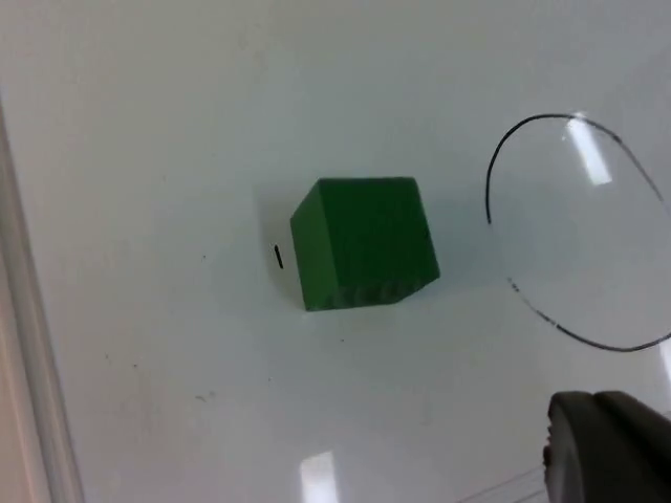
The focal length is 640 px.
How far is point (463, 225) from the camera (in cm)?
36.1
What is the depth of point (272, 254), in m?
0.316
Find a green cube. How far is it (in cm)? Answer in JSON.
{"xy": [364, 241], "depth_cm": 27.5}
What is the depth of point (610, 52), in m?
0.459
